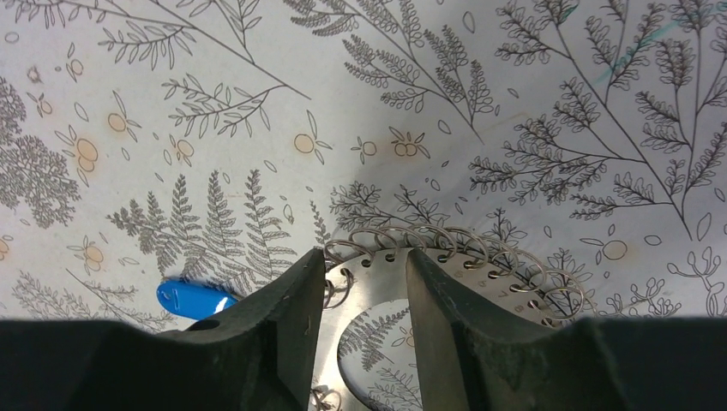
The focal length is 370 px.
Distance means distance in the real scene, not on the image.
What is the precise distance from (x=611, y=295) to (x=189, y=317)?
0.204 meters

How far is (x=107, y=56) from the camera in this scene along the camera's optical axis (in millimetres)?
154

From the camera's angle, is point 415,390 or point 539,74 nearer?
point 539,74

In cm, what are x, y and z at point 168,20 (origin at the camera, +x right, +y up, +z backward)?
(-7.8, 7.5, -14.4)

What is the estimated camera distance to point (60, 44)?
0.156 m

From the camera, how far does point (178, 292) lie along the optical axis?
19.2 cm

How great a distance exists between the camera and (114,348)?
0.108 ft

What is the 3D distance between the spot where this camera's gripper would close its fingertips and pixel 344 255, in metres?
0.025

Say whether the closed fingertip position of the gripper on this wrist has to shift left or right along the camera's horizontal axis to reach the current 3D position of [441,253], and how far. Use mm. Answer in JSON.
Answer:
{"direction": "right", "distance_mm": 33}

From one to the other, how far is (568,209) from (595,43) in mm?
61

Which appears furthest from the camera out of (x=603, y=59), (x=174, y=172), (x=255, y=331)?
(x=174, y=172)

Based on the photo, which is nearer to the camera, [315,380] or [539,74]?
[539,74]

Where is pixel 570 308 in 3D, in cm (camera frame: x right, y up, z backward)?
(9.0, -4.4, -16.4)

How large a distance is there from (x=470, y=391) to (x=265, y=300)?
53mm

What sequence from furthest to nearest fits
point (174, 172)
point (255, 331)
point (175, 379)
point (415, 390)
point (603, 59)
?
point (415, 390), point (174, 172), point (603, 59), point (255, 331), point (175, 379)

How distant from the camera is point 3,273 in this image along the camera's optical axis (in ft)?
0.712

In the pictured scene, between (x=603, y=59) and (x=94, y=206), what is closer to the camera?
(x=603, y=59)

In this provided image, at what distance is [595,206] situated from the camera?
0.474ft

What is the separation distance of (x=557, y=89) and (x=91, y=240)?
0.232 m

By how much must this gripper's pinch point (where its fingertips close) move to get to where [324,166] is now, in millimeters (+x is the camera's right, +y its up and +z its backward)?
(-17, 37, -8)

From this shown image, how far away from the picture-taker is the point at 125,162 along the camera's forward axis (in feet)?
0.568

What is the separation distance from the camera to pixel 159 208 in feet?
0.591

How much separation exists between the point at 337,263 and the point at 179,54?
4.36 inches

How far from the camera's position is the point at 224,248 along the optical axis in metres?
0.183

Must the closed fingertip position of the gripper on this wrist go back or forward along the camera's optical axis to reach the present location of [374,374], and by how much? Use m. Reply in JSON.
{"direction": "forward", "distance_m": 0.049}

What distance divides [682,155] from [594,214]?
3.5cm

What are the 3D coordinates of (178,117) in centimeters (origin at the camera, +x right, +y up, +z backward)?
(-8.2, 4.0, -16.0)
